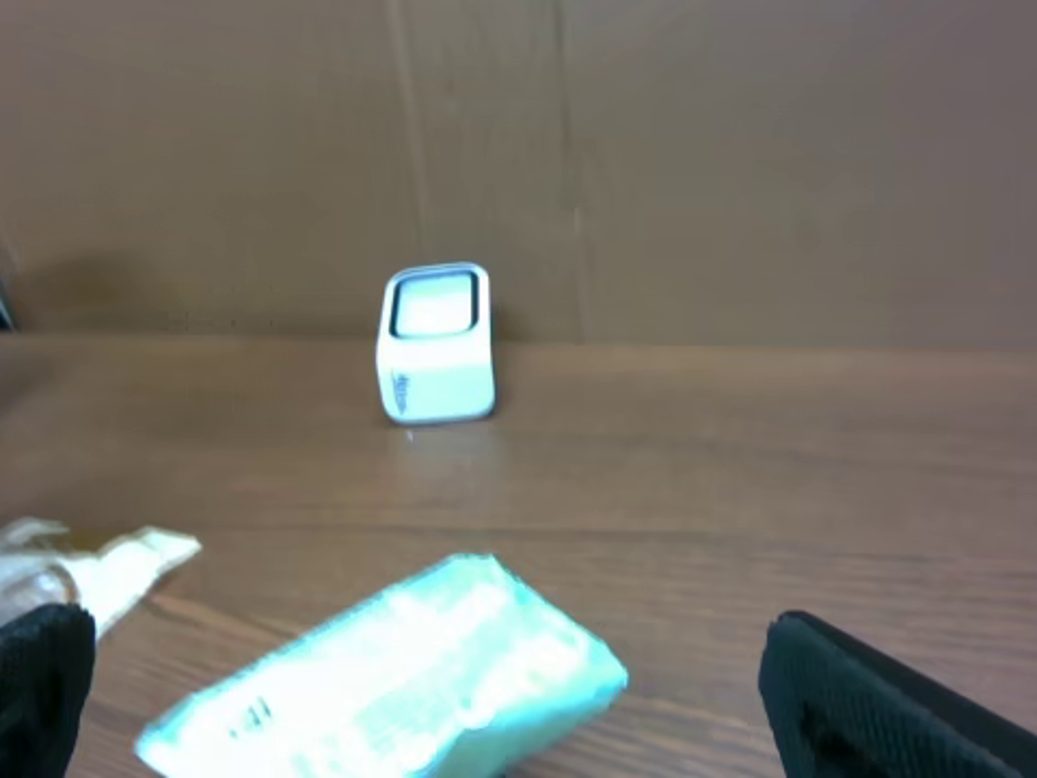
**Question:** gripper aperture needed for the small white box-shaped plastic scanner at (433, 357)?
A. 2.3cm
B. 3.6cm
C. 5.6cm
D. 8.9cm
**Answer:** D

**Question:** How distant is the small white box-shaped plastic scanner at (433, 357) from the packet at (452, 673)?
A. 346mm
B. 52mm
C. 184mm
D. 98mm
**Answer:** A

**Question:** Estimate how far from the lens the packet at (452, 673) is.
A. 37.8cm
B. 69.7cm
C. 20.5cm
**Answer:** C

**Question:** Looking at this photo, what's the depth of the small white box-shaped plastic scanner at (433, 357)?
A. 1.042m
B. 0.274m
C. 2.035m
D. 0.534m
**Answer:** D

